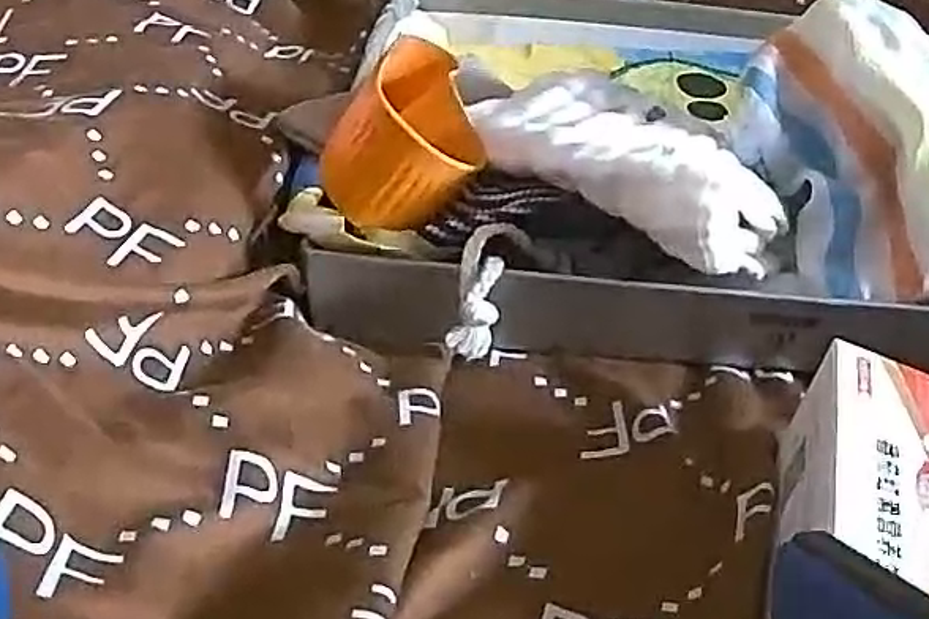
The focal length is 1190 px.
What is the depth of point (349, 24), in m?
0.624
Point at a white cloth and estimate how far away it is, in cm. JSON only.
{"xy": [631, 166], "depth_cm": 38.4}
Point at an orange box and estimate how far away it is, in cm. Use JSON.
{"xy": [915, 513], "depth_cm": 27.7}
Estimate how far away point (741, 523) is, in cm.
32.8
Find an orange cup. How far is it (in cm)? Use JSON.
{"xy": [402, 158], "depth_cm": 40.5}
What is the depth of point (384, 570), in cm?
28.1
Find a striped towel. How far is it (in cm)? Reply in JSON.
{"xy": [883, 150], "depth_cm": 39.6}
